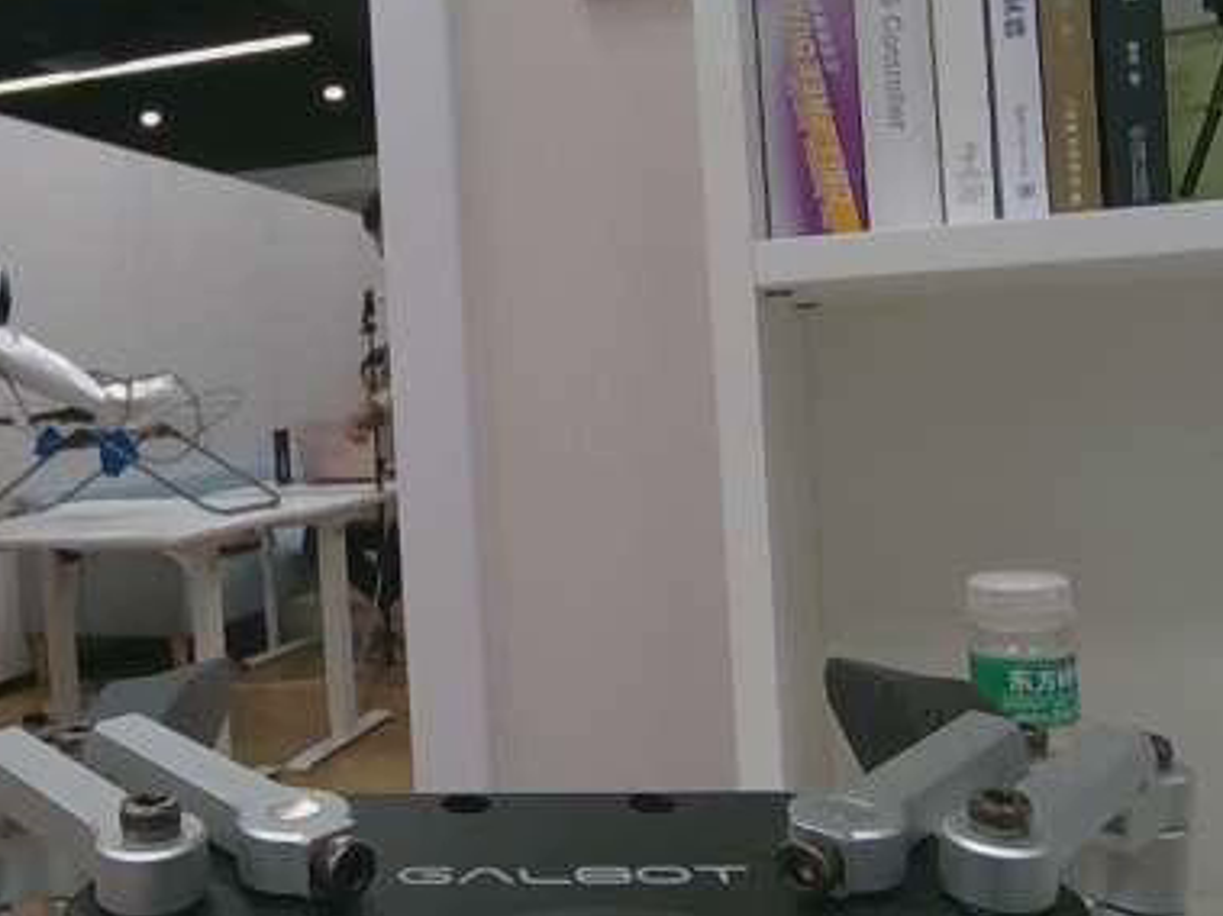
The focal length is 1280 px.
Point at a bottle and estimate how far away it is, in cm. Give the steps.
Location: (1024, 640)
Edges: (968, 659), (1075, 653)
Span in the image = √((1075 - 968)² + (659 - 653)²) = 107 px
Actual span ≈ 3.9 cm
Distance from the camera = focal length · actual span / span in the image = 1280 · 3.9 / 107 = 46.7 cm
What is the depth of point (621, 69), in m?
0.771
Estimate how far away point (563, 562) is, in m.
0.788
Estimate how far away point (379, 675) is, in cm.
441.6
